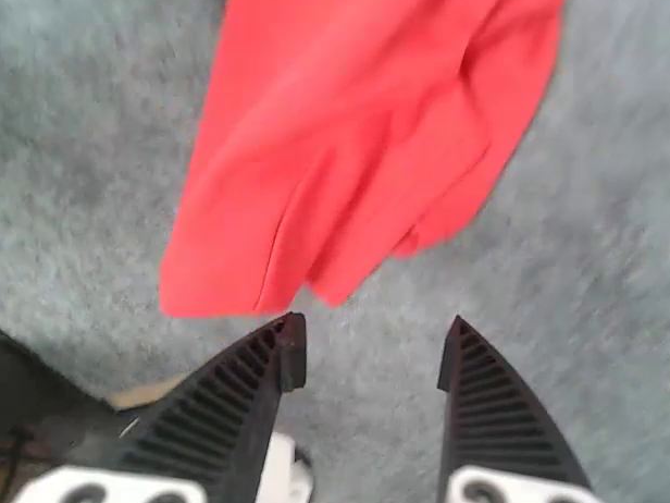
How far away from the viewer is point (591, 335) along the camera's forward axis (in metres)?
0.252

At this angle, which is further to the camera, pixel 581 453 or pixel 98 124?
pixel 581 453

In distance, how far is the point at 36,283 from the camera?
23.4 centimetres

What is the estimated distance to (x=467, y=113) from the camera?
0.218 meters

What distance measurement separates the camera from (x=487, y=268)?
240mm

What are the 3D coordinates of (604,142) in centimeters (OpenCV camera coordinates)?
(12.5, -5.1, 22.7)

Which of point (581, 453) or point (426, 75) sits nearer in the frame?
point (426, 75)

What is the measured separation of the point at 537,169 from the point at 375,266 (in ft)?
0.289

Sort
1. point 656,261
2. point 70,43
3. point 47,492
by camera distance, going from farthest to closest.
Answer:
point 656,261, point 70,43, point 47,492

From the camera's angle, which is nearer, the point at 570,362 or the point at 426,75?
the point at 426,75

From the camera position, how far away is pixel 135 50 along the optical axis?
0.209 meters

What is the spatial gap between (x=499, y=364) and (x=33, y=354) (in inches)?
9.05

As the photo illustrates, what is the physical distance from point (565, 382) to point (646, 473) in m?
0.082

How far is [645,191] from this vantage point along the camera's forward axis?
23.3 cm

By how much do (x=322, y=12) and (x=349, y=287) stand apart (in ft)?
0.403

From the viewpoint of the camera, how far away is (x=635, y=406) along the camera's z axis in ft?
0.865

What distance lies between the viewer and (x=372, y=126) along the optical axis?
219 millimetres

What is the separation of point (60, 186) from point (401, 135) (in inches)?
6.13

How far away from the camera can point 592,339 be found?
25.2 centimetres

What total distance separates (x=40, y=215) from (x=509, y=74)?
8.66 inches

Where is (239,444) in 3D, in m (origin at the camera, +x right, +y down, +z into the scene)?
(-0.017, 0.034, 0.088)

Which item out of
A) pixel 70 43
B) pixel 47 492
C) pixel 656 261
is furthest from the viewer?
pixel 656 261

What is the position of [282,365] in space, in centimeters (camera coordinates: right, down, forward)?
(-1.3, 2.8, 12.0)
